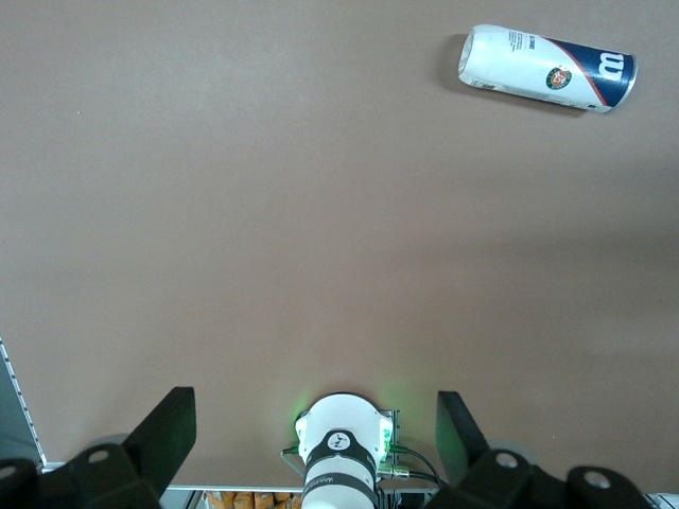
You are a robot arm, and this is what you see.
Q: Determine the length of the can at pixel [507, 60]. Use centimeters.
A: approx. 22.1 cm
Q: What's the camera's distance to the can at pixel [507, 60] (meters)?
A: approx. 0.521 m
